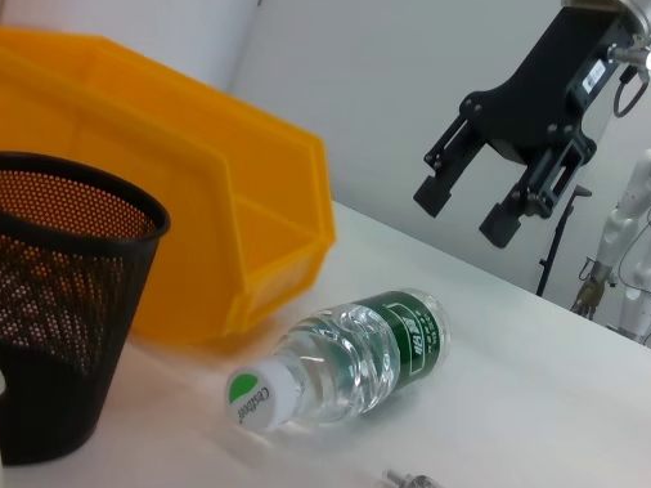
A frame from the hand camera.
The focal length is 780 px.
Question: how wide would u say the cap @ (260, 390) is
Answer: Maybe 3.5 centimetres.

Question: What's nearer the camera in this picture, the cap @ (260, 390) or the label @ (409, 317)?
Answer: The cap sits closer.

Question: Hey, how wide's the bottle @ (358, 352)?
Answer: Just about 5.7 centimetres.

